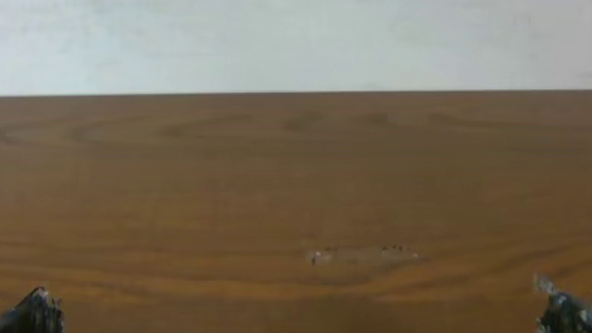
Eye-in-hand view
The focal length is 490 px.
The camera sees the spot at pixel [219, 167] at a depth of 18 in.
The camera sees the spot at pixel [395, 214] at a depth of 16 in.
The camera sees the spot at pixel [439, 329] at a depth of 12 in.
